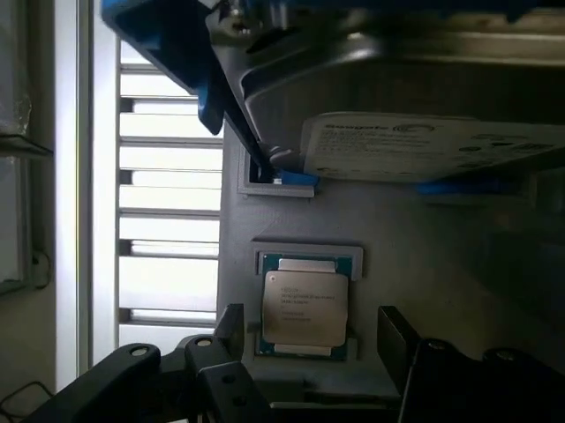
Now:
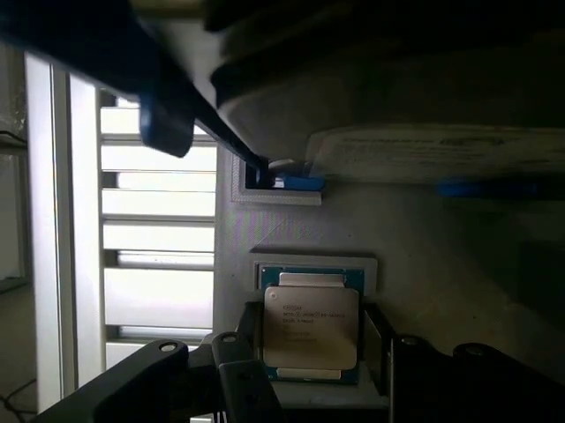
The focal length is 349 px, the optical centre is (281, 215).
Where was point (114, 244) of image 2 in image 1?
[129, 235]
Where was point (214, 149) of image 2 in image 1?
[219, 150]
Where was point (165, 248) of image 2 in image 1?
[175, 239]
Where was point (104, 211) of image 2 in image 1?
[121, 205]
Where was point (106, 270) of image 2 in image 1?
[121, 259]
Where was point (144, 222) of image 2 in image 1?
[156, 215]
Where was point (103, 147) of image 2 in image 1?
[121, 148]
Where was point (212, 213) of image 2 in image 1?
[217, 208]
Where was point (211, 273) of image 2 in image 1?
[216, 261]
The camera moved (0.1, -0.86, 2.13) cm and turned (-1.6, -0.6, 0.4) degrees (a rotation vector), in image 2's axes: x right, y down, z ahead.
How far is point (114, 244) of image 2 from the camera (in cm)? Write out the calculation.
Same point in image 1: (129, 235)
Lens distortion: small
Without the rotation = (129, 235) rotated by (1.6, 0.6, -0.4) degrees = (134, 226)
Shift in x = 134 - 114 = 20 px
Pixels from centre = 134 - 281 = -147 px
Depth = (focal length · move right - pixels from centre · move ahead) / shift = (349 · 0.1 - (-147) · 2.13) / 20 = (34.9 - (-313.11)) / 20 = 348.01 / 20 = 17.4 cm
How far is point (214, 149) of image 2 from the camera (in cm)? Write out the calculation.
Same point in image 1: (219, 150)
Lens distortion: small
Without the rotation = (219, 150) rotated by (1.6, 0.6, -0.4) degrees = (222, 140)
Shift in y = 140 - 149 = -9 px, too small to triangulate
Depth ≈ 17.0 cm
